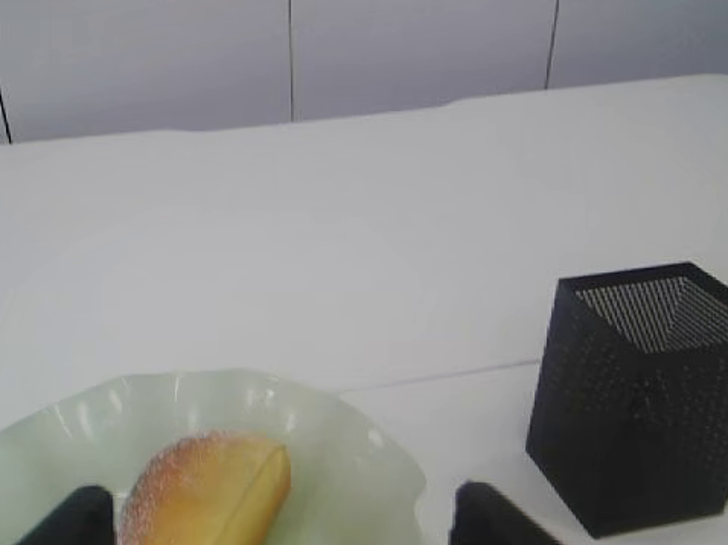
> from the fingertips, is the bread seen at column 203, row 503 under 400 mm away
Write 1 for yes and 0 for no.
1
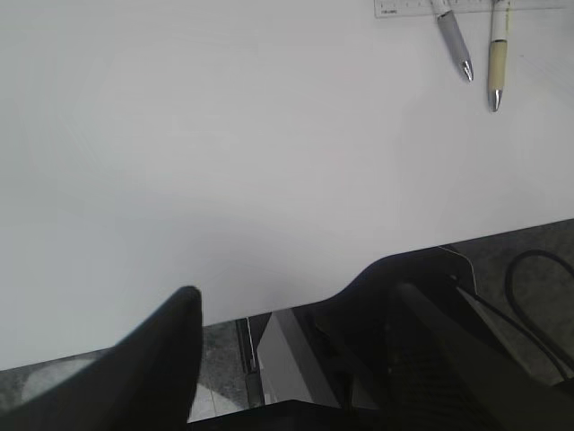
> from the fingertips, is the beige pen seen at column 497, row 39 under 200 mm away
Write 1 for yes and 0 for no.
0
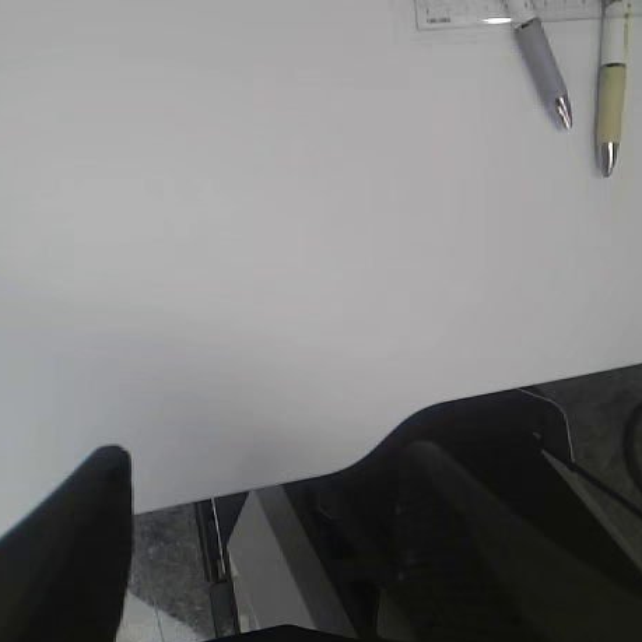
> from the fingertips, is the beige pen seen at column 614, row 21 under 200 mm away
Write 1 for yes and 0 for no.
0
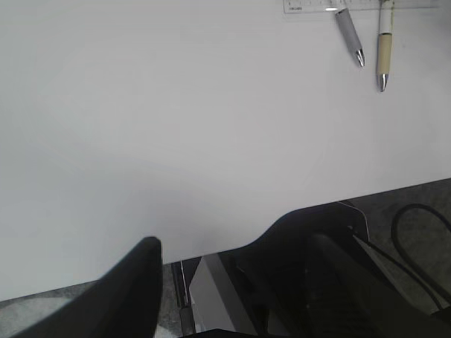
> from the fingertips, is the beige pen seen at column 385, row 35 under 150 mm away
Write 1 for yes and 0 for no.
0
